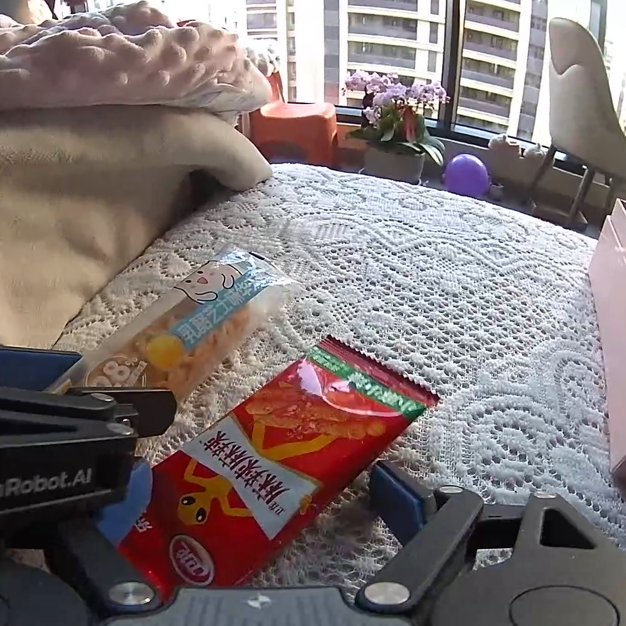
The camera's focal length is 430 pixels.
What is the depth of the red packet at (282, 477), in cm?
13.8
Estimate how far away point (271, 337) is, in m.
0.22
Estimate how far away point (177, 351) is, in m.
0.17
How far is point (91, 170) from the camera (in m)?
0.21
